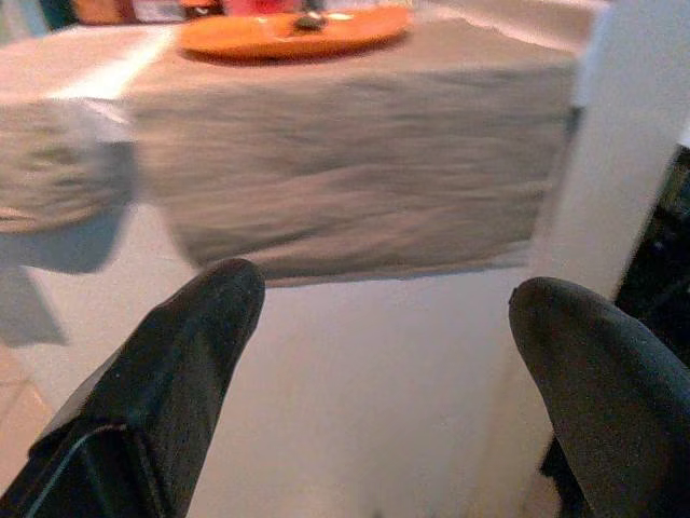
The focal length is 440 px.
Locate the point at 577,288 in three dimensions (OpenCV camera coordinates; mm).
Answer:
(46, 6, 88)

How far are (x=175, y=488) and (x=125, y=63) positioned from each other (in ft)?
1.342

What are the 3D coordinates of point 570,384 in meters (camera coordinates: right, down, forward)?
(0.042, 0.024, 0.082)

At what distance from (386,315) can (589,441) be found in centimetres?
38.1

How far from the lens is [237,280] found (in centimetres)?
9.3

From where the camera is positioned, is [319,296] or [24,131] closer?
[24,131]

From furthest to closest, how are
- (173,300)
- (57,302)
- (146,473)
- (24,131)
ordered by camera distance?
(57,302)
(24,131)
(173,300)
(146,473)

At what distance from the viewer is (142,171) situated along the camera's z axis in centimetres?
31.8

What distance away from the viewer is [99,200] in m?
0.329

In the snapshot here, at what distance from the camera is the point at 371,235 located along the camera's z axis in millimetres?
381

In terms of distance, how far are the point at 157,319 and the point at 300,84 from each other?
26.5 cm

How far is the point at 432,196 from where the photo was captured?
0.366 m

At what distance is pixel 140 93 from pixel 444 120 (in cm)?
21.5

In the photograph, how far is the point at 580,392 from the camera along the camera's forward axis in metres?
0.079

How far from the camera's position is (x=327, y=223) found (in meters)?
0.366

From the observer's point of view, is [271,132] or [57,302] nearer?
[271,132]

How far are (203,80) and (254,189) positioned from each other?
84 millimetres

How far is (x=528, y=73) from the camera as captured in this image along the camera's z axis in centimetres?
32.0

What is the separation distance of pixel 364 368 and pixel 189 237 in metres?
0.254

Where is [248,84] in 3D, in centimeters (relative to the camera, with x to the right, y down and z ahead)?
(-6.8, -11.9, 30.0)

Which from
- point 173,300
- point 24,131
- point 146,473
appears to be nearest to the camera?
point 146,473

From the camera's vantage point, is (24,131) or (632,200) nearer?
(24,131)

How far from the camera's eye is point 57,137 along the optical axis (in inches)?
11.80
